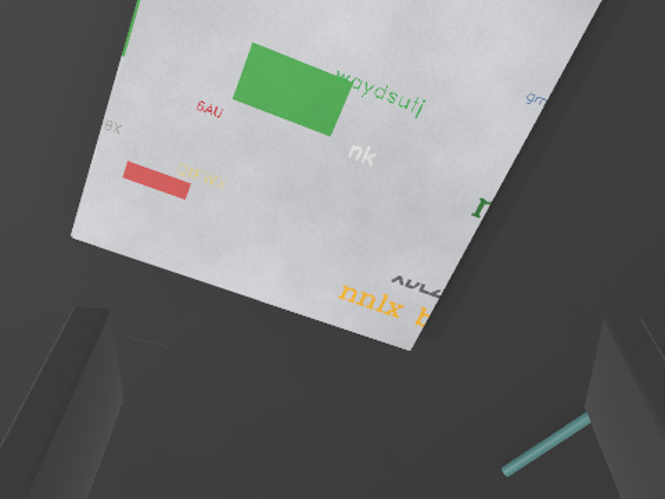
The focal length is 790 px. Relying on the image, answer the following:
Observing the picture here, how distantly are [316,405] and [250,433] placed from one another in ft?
0.102

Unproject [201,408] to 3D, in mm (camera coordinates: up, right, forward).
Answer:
(-64, -53, 320)

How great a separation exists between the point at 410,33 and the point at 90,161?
4.56 inches

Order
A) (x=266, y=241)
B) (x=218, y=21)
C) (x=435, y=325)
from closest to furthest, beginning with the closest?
(x=218, y=21) → (x=266, y=241) → (x=435, y=325)

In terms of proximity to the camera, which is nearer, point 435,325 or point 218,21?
point 218,21

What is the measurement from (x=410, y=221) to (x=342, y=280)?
0.033 meters

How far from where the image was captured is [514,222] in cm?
28.3

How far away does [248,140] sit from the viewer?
25.5 centimetres

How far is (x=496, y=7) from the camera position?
0.236 m

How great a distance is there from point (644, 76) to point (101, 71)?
0.580ft

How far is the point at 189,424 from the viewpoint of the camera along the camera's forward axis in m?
0.324

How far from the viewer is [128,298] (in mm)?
296

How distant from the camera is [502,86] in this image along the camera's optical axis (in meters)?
0.248

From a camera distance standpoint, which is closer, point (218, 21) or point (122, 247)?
point (218, 21)

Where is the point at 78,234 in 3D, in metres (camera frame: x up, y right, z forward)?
(0.005, -0.087, 0.270)

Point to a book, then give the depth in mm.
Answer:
(320, 144), 256 mm

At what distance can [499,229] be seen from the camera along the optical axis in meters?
0.284

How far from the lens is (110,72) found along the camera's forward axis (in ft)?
0.840
